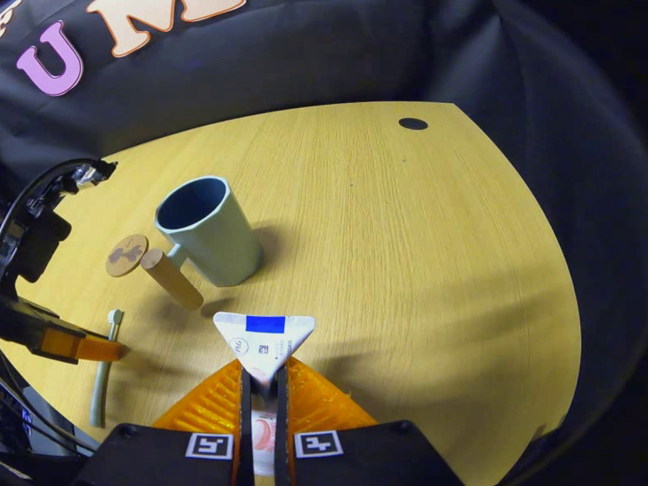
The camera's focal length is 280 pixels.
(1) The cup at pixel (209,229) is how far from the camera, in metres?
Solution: The camera is 0.212 metres from the cup at pixel (209,229).
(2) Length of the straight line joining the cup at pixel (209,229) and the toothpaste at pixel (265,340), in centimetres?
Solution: The distance is about 13.1 centimetres.
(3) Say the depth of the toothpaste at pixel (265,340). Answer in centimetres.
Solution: Approximately 12.3 centimetres.
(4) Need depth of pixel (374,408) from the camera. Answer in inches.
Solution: Its depth is about 7.1 inches.
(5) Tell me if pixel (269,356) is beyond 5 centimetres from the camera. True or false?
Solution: True
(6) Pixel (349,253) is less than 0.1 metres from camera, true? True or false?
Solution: False
